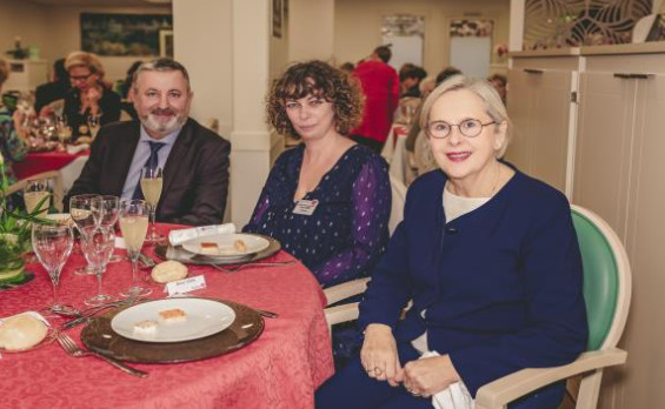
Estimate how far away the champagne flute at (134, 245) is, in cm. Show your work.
Edges: (132, 200), (135, 297)
Actual size ≈ 22.3 cm
Apparent size = sqrt((135 - 132)^2 + (297 - 200)^2) = 97 px
Focal length ≈ 700 px
Depth = focal length * actual size / apparent size = 700 * 22.3 / 97 = 160.9 cm
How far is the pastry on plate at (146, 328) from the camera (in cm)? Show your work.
Edges: (133, 327), (157, 327)
Actual size ≈ 4.2 cm
Apparent size = 157 - 133 = 24 px
Depth = focal length * actual size / apparent size = 700 * 4.2 / 24 = 122.5 cm
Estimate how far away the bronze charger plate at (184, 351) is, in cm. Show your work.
Edges: (80, 339), (264, 321)
Actual size ≈ 31.9 cm
Apparent size = sqrt((264 - 80)^2 + (339 - 321)^2) = 185 px
Depth = focal length * actual size / apparent size = 700 * 31.9 / 185 = 120.7 cm
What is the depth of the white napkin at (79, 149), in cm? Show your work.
Edges: (65, 150), (89, 148)
Actual size ≈ 15.0 cm
Apparent size = sqrt((89 - 65)^2 + (150 - 148)^2) = 24 px
Depth = focal length * actual size / apparent size = 700 * 15.0 / 24 = 437.5 cm
